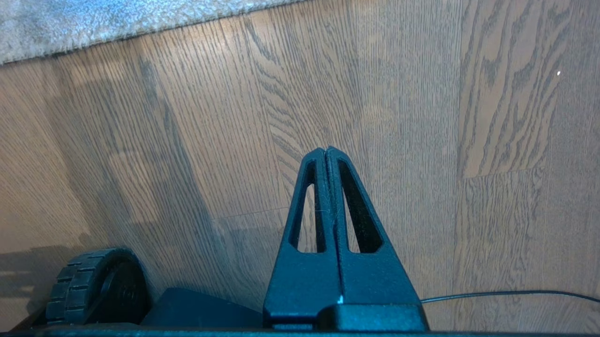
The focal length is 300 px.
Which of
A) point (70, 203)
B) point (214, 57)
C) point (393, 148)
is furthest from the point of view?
point (70, 203)

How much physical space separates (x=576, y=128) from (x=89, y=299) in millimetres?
693

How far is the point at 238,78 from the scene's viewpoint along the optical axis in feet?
1.25

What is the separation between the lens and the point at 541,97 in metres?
0.39

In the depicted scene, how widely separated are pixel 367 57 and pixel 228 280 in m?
0.42

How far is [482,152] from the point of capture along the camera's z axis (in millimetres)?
422

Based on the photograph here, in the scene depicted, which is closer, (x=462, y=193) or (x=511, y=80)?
(x=511, y=80)

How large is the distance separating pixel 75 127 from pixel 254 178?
0.827 feet

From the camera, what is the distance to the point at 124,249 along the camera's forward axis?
48.3 centimetres

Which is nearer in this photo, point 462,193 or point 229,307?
point 462,193

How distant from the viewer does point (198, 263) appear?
50.9cm

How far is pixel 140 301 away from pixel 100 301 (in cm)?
9.9

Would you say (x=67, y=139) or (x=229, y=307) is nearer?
(x=67, y=139)

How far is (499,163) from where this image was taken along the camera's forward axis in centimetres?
43.0

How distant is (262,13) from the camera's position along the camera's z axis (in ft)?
1.15

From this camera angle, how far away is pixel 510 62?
1.225 ft

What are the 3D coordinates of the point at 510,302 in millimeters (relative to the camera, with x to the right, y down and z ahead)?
(375, 235, 542)

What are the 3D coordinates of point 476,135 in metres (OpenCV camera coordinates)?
(0.239, -0.049, 0.411)

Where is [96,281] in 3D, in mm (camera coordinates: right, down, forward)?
(-279, 149, 409)

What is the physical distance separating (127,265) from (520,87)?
619mm

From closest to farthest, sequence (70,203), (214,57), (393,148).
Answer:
(214,57) < (393,148) < (70,203)

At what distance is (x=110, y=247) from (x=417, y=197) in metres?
0.50

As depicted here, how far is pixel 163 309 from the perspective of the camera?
46.0 centimetres
